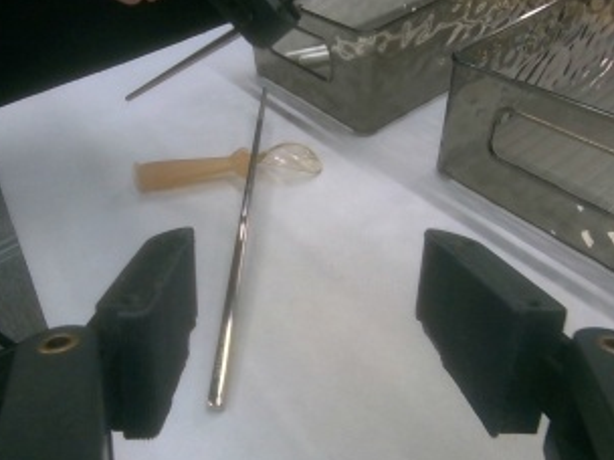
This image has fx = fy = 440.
Q: Depth reading at the spoon @ (215, 170)? Answer in a sentence.
A: From where the picture was taken, the spoon @ (215, 170) is about 295mm away.
Q: Let me know how far beyond the spot at (55, 335) the spot at (310, 204) sits along the viewing direction. Answer in a sentence.
A: Compared with the spot at (55, 335), the spot at (310, 204) is farther from the lens by 214mm.
Q: Which is nearer in depth, the spot at (437, 132) or the spot at (136, 339)? Answer in a sentence.
A: Of the spot at (437, 132) and the spot at (136, 339), the lower depth value goes to the spot at (136, 339).
Q: Out of the spot at (348, 204) and the spot at (477, 275), which is closer in? Answer in a sentence.
A: For the spot at (348, 204) versus the spot at (477, 275), closer to the camera is the spot at (477, 275).
Q: How far does the spot at (582, 249) lie from the point of view of this shot? Answer in a sentence.
A: The distance between the camera and the spot at (582, 249) comes out to 233mm.
Q: How far would I have to move to get from the spoon @ (215, 170) to the spot at (437, 132) in a straight line? Answer in a sentence.
A: A straight line from the spoon @ (215, 170) to the spot at (437, 132) would be 160mm long.
